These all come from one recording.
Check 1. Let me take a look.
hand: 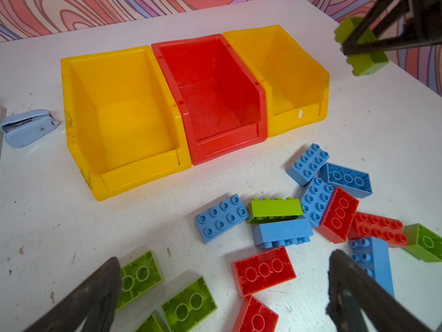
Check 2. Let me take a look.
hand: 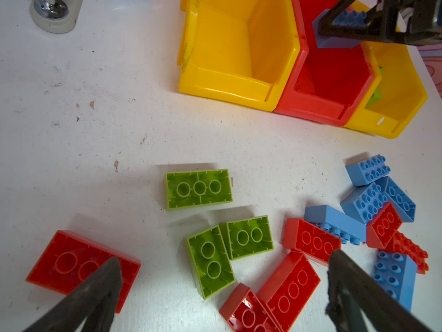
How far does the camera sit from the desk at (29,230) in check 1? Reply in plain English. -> Approximately 210 mm.
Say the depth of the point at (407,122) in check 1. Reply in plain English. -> Somewhere near 395 mm.
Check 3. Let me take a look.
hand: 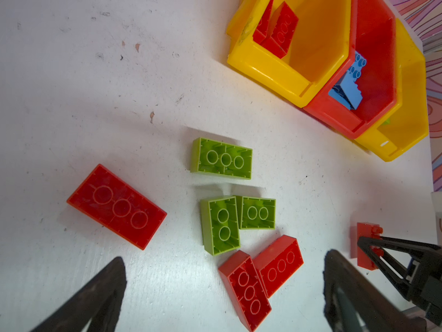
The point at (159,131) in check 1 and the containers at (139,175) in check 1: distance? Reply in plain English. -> Roughly 96 mm.
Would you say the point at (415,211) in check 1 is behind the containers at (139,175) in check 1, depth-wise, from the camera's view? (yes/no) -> Yes.
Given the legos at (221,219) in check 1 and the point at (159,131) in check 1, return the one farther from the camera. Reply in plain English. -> Farther: the point at (159,131) in check 1
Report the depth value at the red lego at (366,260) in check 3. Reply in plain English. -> 316 mm, roughly.
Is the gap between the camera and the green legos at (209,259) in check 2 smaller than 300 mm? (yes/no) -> Yes.
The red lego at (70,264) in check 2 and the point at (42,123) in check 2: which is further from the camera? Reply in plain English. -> That's the point at (42,123) in check 2.
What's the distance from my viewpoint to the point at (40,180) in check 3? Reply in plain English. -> That's 132 mm.
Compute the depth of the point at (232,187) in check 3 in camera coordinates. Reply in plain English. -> Maybe 217 mm.
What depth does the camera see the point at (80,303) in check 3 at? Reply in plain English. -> Looks like 60 mm.
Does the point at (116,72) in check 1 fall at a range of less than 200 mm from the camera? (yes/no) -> No.
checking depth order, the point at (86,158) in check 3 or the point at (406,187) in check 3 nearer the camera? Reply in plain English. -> The point at (86,158) in check 3 is nearer.
